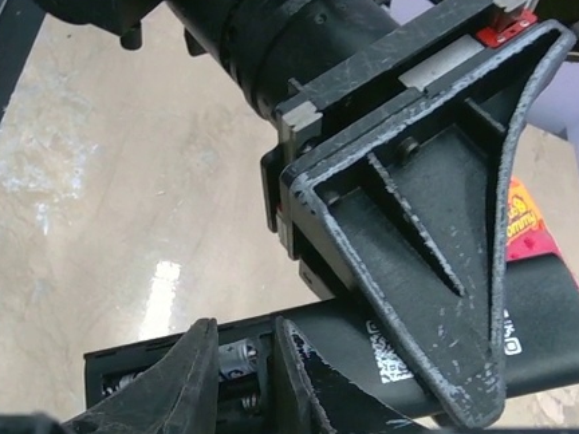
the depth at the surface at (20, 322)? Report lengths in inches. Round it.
14in.
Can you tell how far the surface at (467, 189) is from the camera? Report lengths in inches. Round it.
6in.
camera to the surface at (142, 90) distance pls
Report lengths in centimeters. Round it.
51cm.
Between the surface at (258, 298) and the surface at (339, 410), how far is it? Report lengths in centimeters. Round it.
38cm.
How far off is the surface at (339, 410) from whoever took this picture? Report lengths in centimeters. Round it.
8cm.
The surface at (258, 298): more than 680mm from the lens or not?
No.
